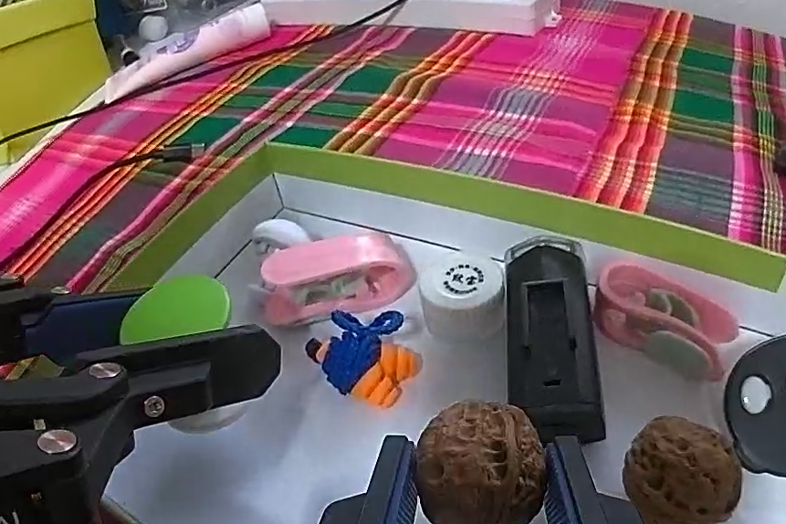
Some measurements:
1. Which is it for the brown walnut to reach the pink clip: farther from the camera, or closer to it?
Farther
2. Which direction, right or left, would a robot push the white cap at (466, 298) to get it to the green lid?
Left
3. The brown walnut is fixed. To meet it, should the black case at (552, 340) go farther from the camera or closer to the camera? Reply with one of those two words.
Closer
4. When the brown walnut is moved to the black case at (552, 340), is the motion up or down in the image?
Up
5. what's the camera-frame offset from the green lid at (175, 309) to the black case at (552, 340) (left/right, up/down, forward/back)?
99 mm to the right, then 8 mm down, then 22 mm forward
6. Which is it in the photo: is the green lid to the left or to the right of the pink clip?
Left
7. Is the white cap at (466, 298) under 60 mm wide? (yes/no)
Yes
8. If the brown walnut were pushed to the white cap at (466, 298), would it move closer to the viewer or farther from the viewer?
Farther
